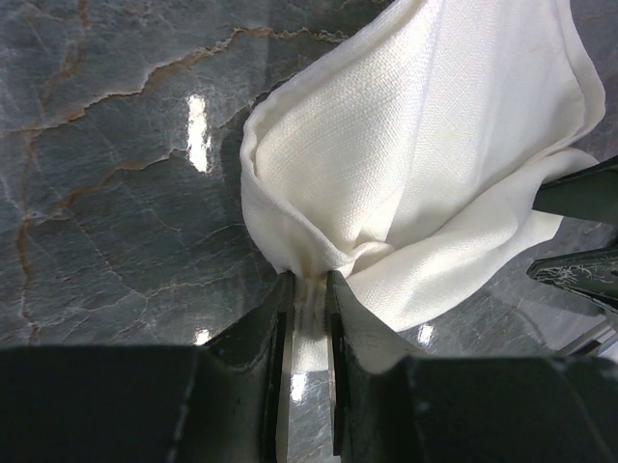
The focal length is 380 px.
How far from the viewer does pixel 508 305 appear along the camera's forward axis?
314mm

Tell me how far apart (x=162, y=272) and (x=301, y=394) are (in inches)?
4.43

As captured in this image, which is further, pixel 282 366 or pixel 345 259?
pixel 345 259

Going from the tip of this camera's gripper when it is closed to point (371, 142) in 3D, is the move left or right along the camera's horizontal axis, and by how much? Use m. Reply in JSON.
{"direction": "right", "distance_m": 0.022}

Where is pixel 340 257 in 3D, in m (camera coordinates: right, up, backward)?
(0.010, -0.009, -0.141)

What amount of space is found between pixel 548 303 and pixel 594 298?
0.194m

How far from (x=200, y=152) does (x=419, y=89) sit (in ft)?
0.268

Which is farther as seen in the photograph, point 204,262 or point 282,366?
point 204,262

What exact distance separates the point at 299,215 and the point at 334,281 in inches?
1.03

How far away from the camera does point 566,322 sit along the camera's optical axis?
43.7 cm

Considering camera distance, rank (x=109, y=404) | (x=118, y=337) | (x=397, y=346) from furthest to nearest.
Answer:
(x=118, y=337) > (x=397, y=346) > (x=109, y=404)

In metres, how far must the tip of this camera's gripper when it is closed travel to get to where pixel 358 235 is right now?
0.028

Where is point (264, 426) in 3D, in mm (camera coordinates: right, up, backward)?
(-9, -33, -63)

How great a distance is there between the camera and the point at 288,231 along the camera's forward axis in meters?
0.137

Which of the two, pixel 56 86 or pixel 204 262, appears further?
pixel 204 262

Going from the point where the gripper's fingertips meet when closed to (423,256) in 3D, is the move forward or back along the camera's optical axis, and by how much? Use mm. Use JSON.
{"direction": "forward", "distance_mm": 28}

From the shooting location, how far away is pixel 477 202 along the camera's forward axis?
20.8 cm

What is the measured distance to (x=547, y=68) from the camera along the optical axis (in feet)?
0.681

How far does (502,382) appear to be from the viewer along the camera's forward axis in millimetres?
32

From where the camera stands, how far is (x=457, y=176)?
19.6cm

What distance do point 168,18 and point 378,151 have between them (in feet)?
0.254

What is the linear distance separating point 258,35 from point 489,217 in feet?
0.493

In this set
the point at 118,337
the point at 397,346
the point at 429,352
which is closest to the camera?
the point at 397,346

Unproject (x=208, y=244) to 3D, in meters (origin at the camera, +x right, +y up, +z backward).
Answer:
(-0.038, -0.004, -0.135)

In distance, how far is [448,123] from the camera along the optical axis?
179 mm

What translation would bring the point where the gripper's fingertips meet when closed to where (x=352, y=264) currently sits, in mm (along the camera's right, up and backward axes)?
(17, 6, -3)

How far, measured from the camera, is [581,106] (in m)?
0.244
